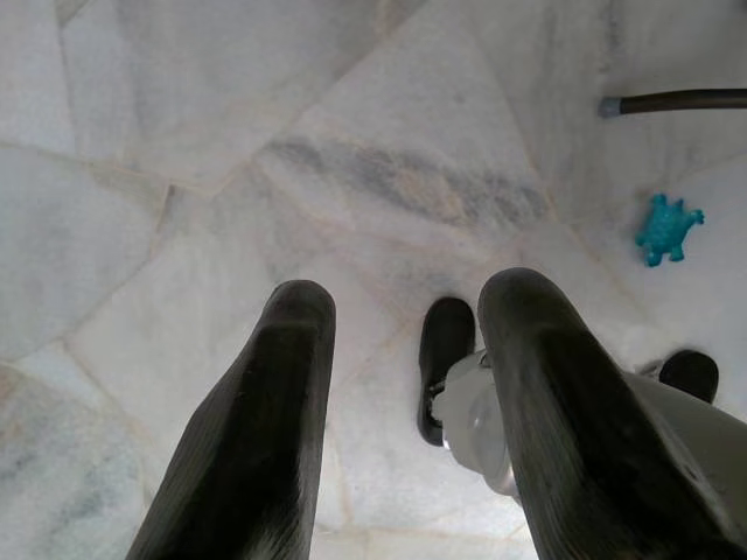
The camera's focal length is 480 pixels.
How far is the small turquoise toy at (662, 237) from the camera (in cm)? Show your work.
Physical size ≈ 9.6 cm
Edge pixels: (648, 264), (683, 200)
Size in pixels = √((683 − 648)² + (264 − 200)²) = 73 px
Distance from the camera = focal length × physical size ÷ size in pixels = 480 × 9.6 ÷ 73 = 63.1 cm
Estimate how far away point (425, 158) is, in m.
0.640
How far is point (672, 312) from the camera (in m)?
0.620
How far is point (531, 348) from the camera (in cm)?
7.6
